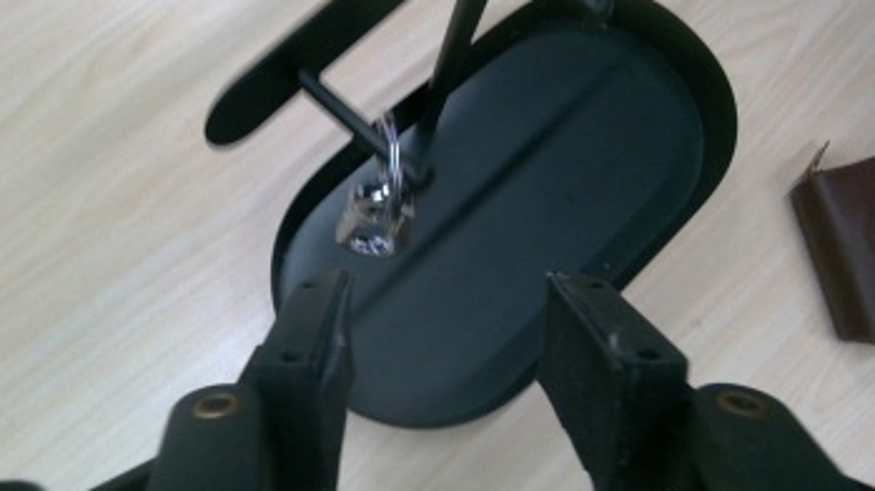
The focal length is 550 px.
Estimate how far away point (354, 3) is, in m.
0.13
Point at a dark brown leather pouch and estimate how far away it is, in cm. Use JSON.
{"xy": [858, 201], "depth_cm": 30.6}
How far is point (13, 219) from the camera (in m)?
0.29
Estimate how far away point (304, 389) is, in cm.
7.3
